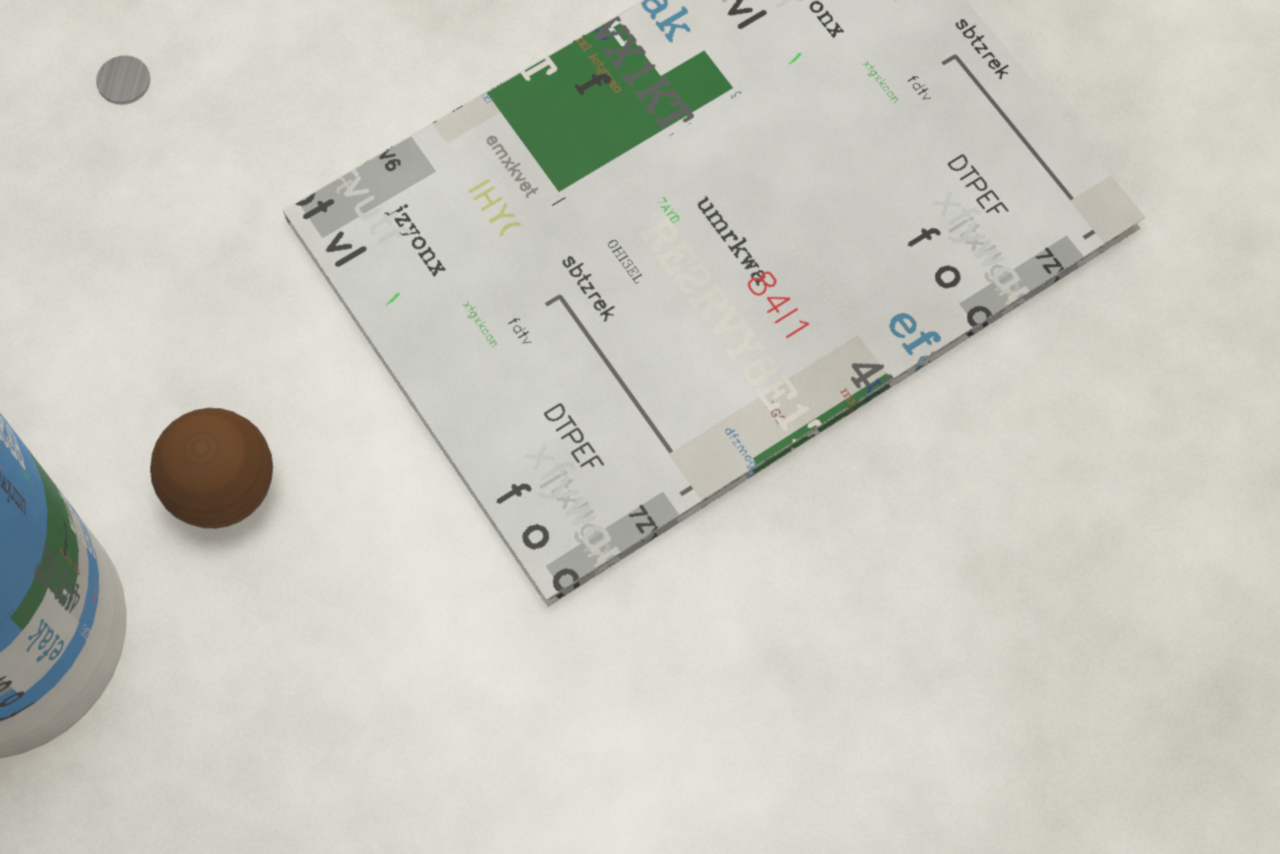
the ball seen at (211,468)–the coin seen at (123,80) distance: 17.2 centimeters
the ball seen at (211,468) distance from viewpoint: 71.1 centimeters
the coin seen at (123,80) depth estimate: 80.1 centimeters
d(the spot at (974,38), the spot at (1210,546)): 20.1 centimeters
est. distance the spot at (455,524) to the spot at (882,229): 18.0 centimeters
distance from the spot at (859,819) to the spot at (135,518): 26.0 centimeters
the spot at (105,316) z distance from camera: 77.1 centimeters
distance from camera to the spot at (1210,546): 74.2 centimeters
